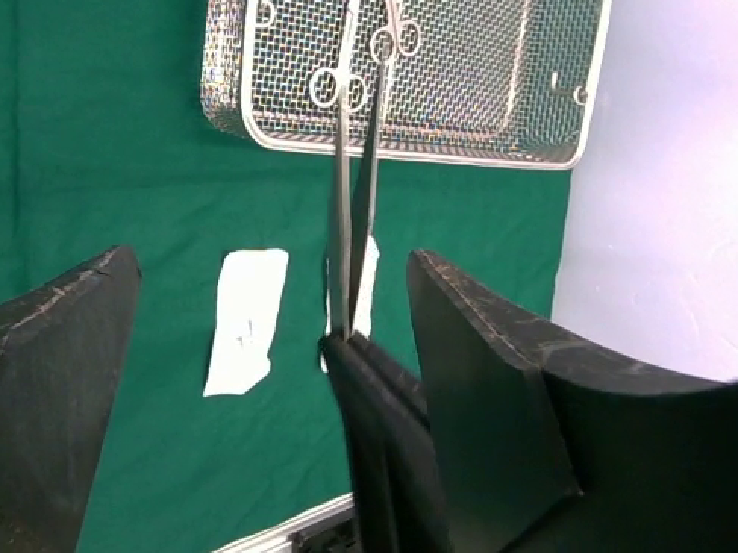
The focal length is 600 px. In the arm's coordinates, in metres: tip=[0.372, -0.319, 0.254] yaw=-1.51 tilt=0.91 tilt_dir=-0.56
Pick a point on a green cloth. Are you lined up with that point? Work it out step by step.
Green cloth: at (15, 129)
Going straight down, the gripper lands at: (38, 160)
Error right in the image ≈ -0.011 m
Error up in the image ≈ 0.019 m
Image right, in the arm's axes = (cos(yaw), sin(yaw)) = (cos(-1.51), sin(-1.51)) = (0.061, -0.998)
Image up, in the arm's axes = (-sin(yaw), cos(yaw)) = (0.998, 0.061)
Move = error right · image right + error up · image up = -0.011 · (0.061, -0.998) + 0.019 · (0.998, 0.061) = (0.018, 0.012) m
Target = tip + move = (0.372, -0.319) + (0.018, 0.012) = (0.390, -0.307) m
Distance to move = √(0.018² + 0.012²) = 0.022 m
Lined up (within 0.02 m)? 0.022 ≥ 0.02, so no
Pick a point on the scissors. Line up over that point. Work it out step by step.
Scissors: at (396, 38)
Going straight down, the gripper lands at: (38, 160)
Error right in the image ≈ 0.263 m
Error up in the image ≈ 0.076 m
Image right, in the arm's axes = (cos(yaw), sin(yaw)) = (cos(-1.51), sin(-1.51)) = (0.061, -0.998)
Image up, in the arm's axes = (-sin(yaw), cos(yaw)) = (0.998, 0.061)
Move = error right · image right + error up · image up = 0.263 · (0.061, -0.998) + 0.076 · (0.998, 0.061) = (0.092, -0.258) m
Target = tip + move = (0.372, -0.319) + (0.092, -0.258) = (0.464, -0.577) m
Distance to move = √(0.092² + (-0.258)²) = 0.274 m
Already lined up (within 0.02 m)? 0.274 ≥ 0.02, so no
